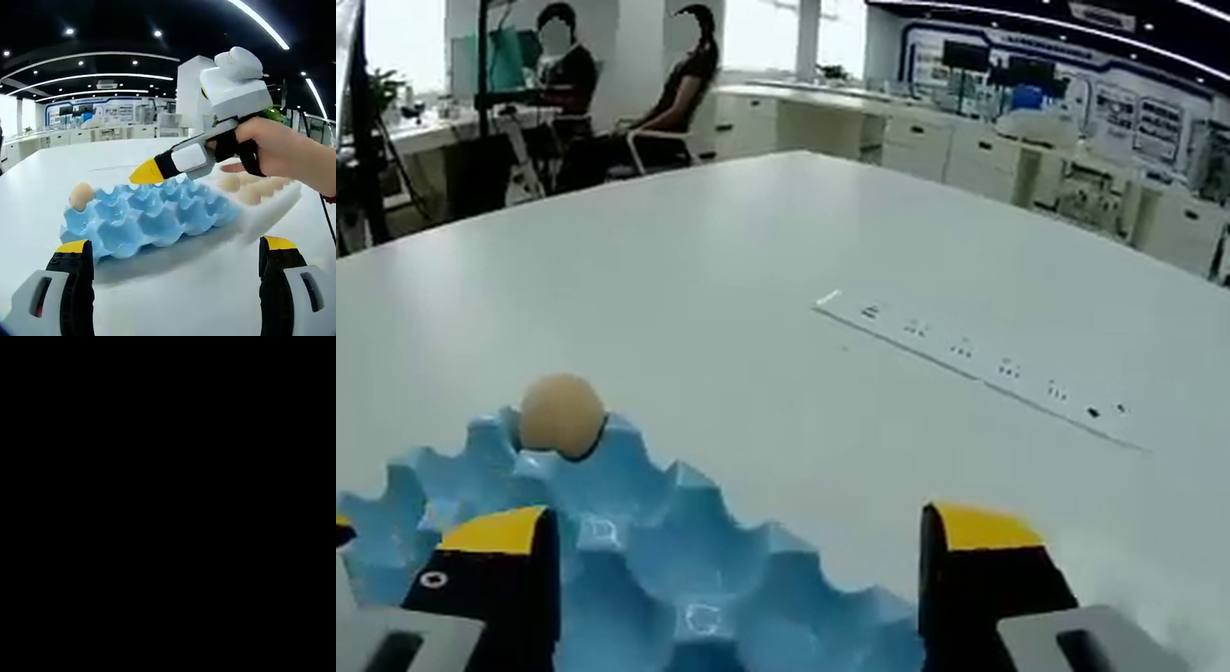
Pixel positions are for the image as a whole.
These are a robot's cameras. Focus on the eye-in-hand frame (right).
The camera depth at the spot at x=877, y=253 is 52 cm.
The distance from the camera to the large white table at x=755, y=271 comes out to 45 cm.
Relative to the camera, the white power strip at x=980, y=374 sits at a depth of 33 cm.
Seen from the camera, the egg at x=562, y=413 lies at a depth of 19 cm.
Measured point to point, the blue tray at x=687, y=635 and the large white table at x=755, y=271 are 36 cm apart.
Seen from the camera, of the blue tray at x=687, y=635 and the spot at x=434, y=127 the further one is the spot at x=434, y=127.
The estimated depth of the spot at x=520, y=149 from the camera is 176 cm.
